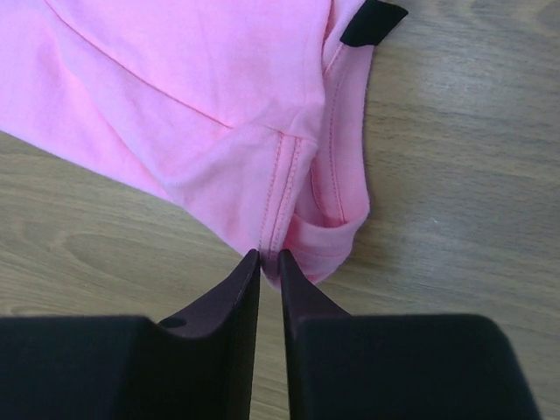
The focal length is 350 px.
I'm trying to tell which is farther from the camera, the surface at (22, 122) or the surface at (296, 148).
=> the surface at (22, 122)
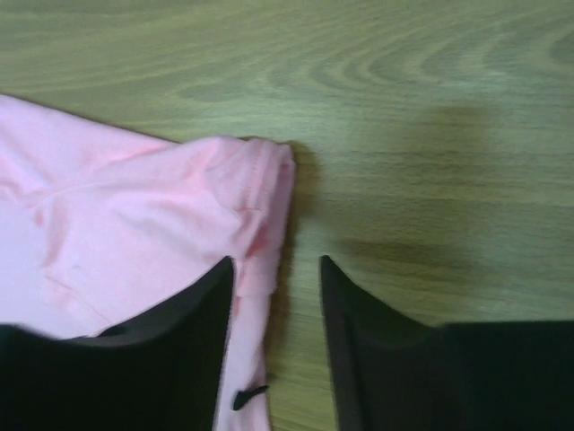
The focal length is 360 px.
I'm trying to tell which is farther from the camera, the surface at (404, 191) or the surface at (131, 234).
=> the surface at (131, 234)
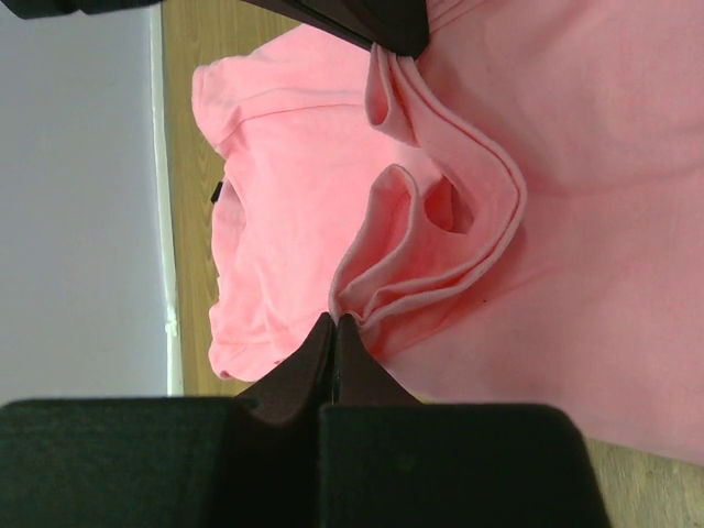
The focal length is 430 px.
I'm trying to tell which is farther from the camera, the surface at (505, 204) or the surface at (251, 114).
=> the surface at (251, 114)
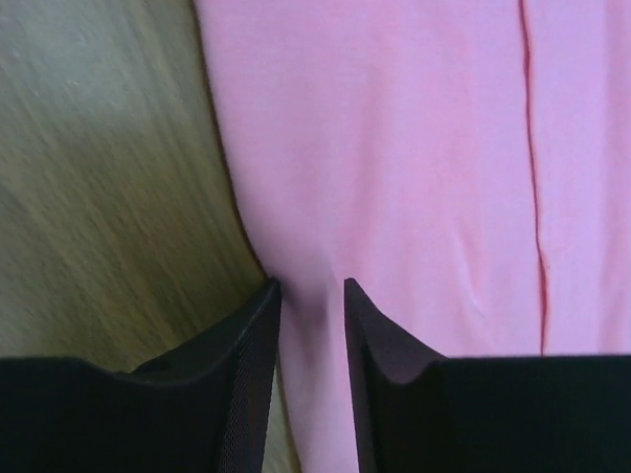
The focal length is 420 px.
I'm trying to tell which is farther from the camera, the surface at (299, 110) or the surface at (434, 248).
=> the surface at (434, 248)
